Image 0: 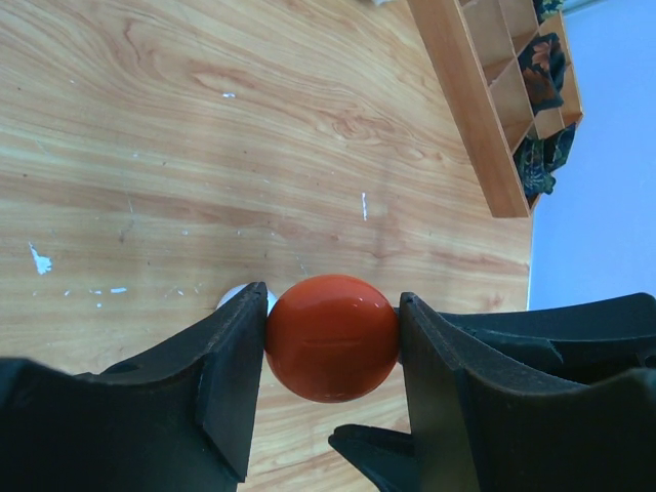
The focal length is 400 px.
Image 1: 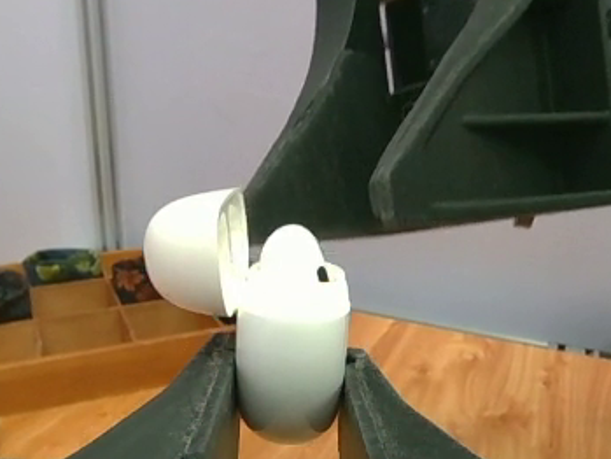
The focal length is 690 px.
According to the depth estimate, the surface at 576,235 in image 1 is 789 mm from the camera.
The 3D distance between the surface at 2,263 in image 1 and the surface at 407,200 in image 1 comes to 818 mm.
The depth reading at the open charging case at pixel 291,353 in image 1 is 115 mm.
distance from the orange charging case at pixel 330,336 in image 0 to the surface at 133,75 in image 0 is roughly 213 mm
